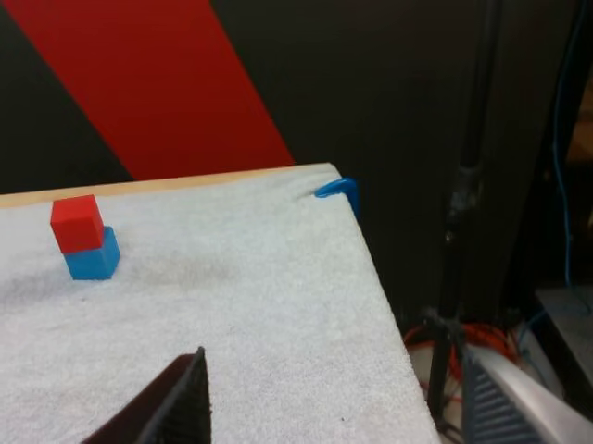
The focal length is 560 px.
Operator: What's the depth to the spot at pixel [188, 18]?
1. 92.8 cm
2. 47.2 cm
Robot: 1
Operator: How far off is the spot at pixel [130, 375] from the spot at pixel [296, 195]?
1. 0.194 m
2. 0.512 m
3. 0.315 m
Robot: 3
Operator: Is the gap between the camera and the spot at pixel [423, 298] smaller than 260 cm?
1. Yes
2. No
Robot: 1
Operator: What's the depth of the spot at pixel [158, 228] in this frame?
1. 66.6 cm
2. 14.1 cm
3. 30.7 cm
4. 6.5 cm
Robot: 1
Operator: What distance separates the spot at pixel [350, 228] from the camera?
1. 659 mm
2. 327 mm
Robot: 1
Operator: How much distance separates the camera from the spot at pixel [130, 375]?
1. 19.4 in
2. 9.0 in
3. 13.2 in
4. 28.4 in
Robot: 1
